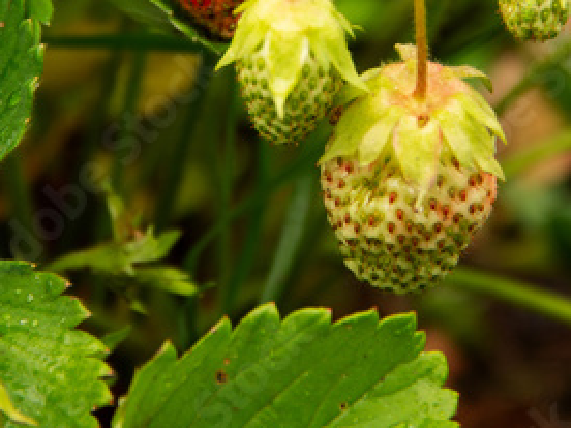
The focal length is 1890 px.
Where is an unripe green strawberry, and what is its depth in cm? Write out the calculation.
Location: (410, 174)
Edges: (385, 288), (433, 63)
Span in pixels = sqrt((433 - 385)^2 + (288 - 63)^2) = 230 px
Physical span: about 2.6 cm
Depth = focal length * physical span / span in pixels = 1890 * 2.6 / 230 = 21.4 cm
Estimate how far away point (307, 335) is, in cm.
22.2
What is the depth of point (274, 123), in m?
0.206
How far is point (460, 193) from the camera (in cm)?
21.1
